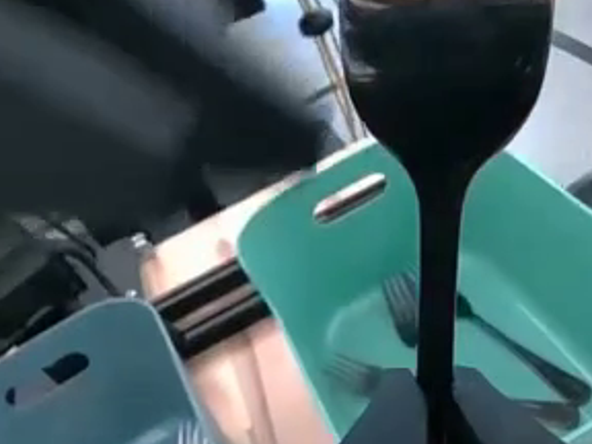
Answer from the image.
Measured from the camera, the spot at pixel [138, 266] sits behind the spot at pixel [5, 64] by 0.587 m.
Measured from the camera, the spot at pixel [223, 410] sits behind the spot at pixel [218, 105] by 0.399 m.
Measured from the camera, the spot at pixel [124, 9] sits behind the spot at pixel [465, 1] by 0.036 m.
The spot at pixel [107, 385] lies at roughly 0.494 m from the camera.
